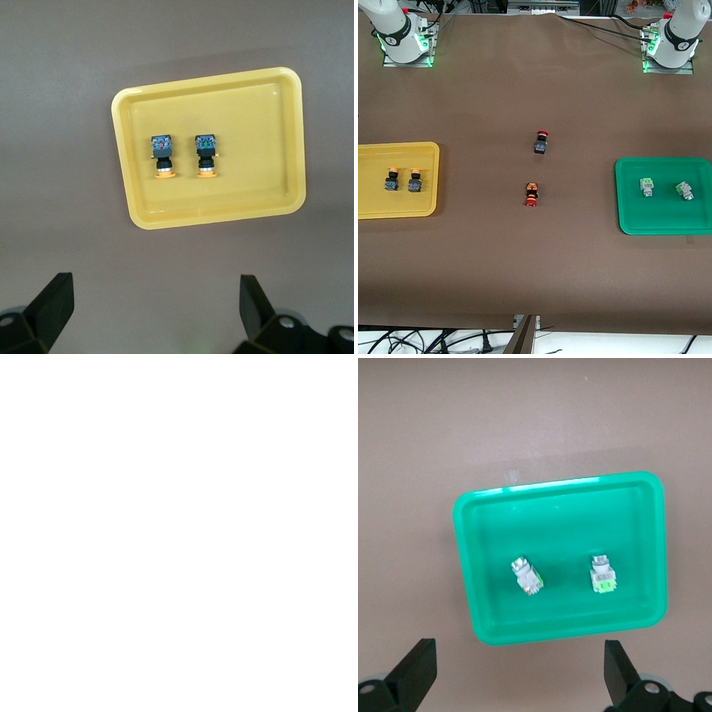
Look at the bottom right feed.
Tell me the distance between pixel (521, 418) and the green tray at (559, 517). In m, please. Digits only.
0.164
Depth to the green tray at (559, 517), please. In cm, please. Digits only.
47.2
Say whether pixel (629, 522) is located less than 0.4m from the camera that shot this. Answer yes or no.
No.
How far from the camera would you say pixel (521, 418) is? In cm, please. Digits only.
44.1
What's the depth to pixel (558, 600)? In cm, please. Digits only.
50.3
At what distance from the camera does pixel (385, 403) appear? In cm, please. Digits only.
43.6
